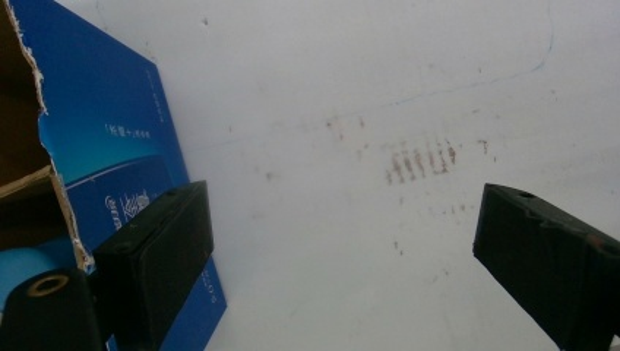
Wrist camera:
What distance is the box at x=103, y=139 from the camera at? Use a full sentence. Relative to the camera, the box at x=103, y=139 sits at a depth of 0.184 m.
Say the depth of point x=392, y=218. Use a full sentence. From where the picture was taken, point x=392, y=218 is about 0.317 m away.
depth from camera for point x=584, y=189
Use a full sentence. Looking through the camera, point x=584, y=189 is about 0.319 m away.
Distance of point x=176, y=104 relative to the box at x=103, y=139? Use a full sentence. As the crow flies, the box at x=103, y=139 to point x=176, y=104 is 0.127 m.
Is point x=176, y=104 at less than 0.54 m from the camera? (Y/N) Y
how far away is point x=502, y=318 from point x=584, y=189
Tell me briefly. Straight-line distance, point x=584, y=189 to point x=502, y=318: 0.156 m.
